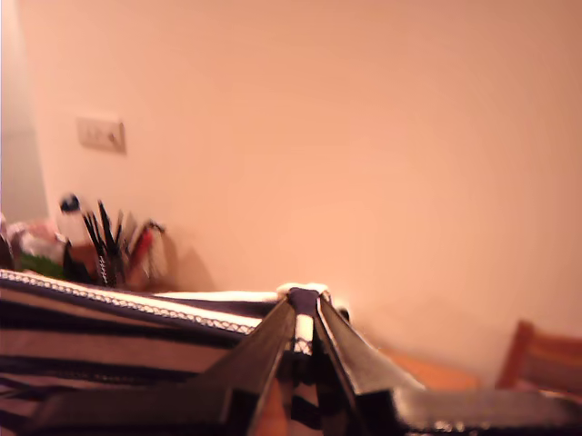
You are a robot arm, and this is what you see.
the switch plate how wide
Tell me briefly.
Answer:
I'd put it at 3.4 inches.
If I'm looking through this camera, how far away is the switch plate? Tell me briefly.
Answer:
44.3 inches from the camera.
